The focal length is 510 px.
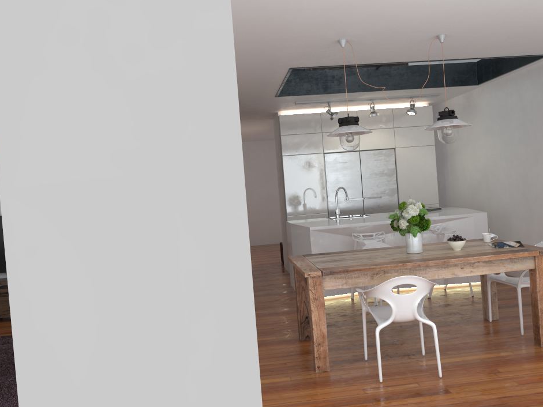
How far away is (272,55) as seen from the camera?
4.43m

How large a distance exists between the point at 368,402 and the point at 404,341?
1.22m

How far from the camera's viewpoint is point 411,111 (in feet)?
23.4

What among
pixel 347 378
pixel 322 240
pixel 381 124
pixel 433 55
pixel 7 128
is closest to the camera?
pixel 7 128

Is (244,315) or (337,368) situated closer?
(244,315)

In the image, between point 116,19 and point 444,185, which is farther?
point 444,185

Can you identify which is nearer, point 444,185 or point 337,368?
point 337,368

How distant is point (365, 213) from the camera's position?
25.8ft

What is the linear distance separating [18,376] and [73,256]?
43 centimetres

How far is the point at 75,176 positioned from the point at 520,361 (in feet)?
10.8

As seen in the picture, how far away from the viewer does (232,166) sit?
1.73 metres

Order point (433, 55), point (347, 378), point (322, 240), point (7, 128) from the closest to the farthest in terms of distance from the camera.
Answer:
point (7, 128) → point (347, 378) → point (433, 55) → point (322, 240)

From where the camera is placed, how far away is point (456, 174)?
7.85 meters

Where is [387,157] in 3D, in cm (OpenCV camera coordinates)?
(179, -71, 788)

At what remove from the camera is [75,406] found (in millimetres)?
1701

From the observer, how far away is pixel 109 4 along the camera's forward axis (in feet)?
5.51

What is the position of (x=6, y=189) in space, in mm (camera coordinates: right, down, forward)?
(-858, -46, 1666)

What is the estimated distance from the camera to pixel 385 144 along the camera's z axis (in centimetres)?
786

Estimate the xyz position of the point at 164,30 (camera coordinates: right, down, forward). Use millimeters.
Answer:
(-354, -575, 1698)

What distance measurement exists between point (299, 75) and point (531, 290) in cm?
382

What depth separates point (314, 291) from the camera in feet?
12.1

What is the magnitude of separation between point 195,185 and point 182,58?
1.40ft

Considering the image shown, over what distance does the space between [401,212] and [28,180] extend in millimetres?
3042
